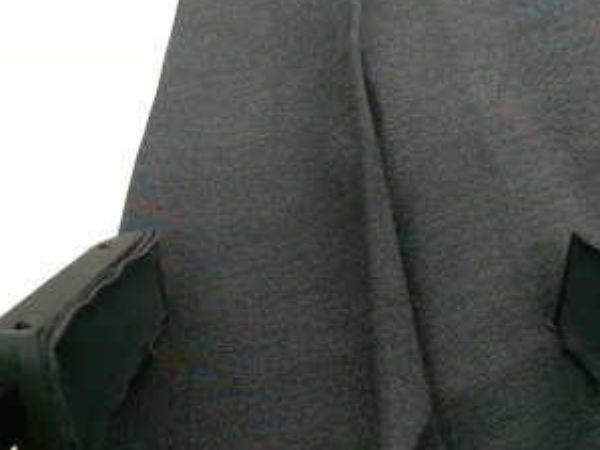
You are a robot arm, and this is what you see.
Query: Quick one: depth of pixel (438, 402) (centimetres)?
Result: 9.3 centimetres
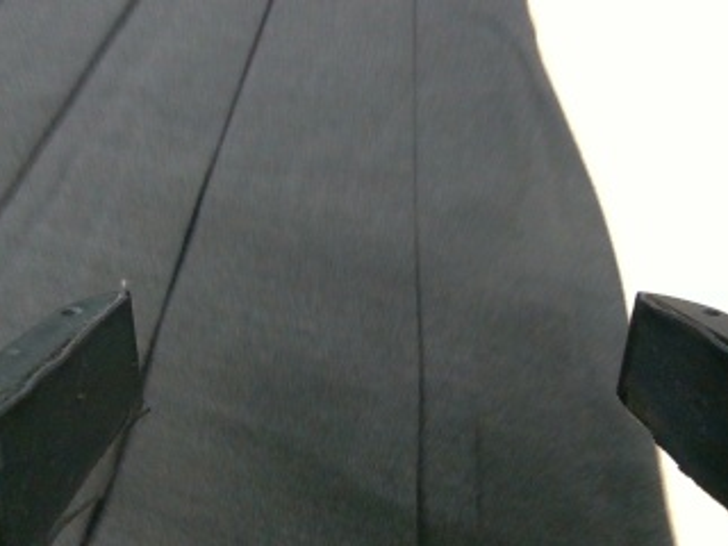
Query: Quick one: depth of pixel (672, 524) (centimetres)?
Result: 11.6 centimetres
